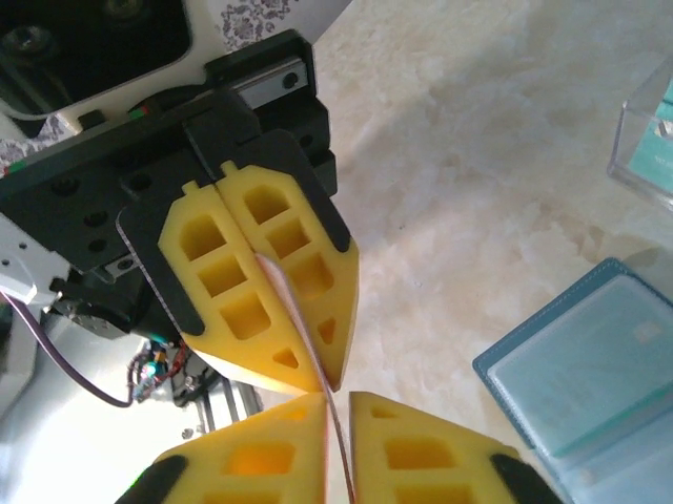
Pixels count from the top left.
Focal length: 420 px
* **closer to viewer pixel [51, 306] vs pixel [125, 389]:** pixel [51, 306]
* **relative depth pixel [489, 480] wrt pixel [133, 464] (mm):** -380
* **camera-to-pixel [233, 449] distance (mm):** 67
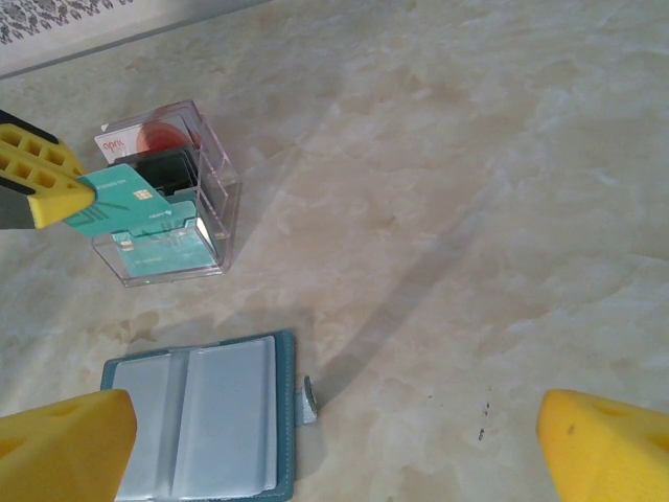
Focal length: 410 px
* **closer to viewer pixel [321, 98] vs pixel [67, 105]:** pixel [321, 98]
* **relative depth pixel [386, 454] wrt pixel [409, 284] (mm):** -44
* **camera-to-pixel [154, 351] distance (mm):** 317
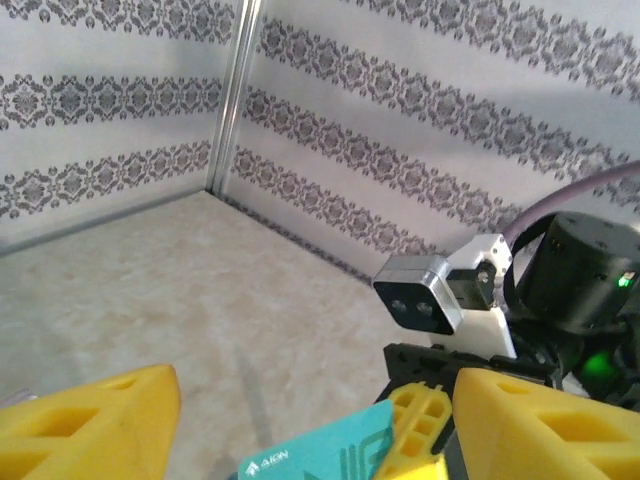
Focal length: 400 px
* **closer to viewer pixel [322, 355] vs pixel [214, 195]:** pixel [322, 355]
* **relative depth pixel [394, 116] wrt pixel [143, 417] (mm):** 630
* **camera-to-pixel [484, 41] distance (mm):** 602
